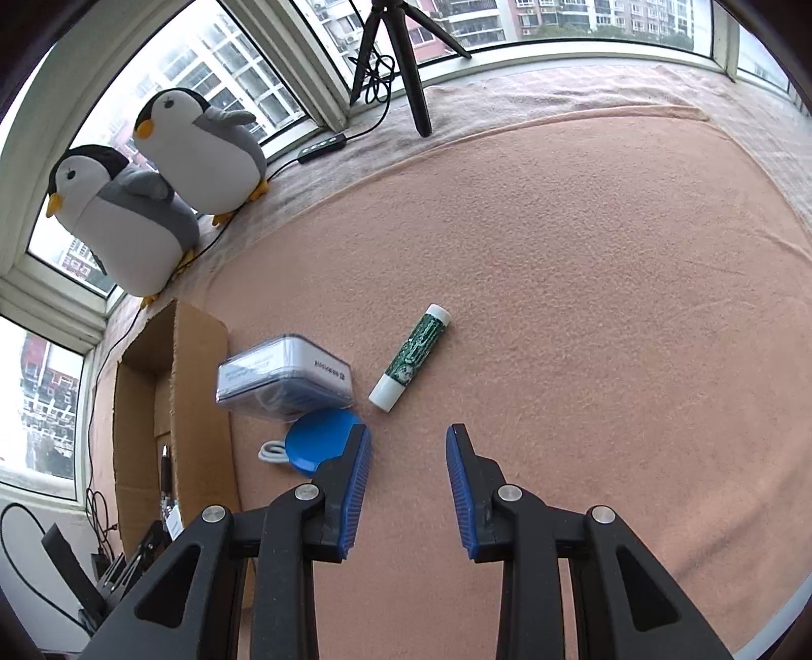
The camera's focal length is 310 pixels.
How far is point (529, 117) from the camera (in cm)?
24.3
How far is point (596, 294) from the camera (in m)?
0.171
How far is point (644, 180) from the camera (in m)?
0.179
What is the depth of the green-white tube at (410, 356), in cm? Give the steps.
Real size ~ 7.1 cm
Endpoints: (377, 407), (443, 309)
Size in the image = sqrt((443 - 377)**2 + (407 - 309)**2) = 118 px
Distance from the camera = focal length * real size / size in the image = 310 * 7.1 / 118 = 18.7 cm
